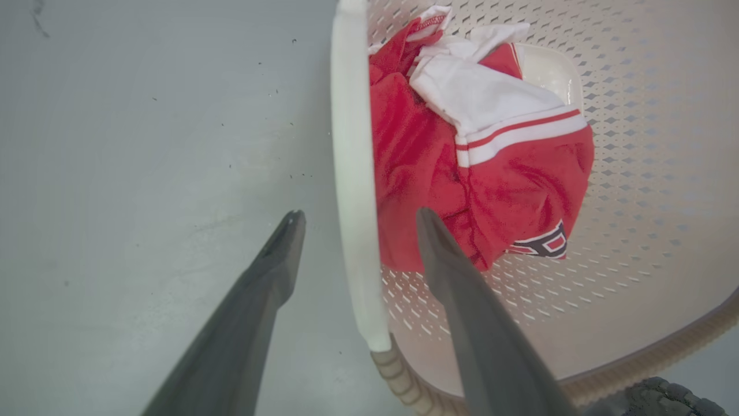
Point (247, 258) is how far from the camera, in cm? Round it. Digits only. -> 23
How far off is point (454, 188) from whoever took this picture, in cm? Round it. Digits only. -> 20
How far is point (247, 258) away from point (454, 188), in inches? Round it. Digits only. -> 7
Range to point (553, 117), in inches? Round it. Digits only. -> 7
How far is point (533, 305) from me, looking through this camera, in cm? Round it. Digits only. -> 22
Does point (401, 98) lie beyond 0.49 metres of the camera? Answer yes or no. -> no
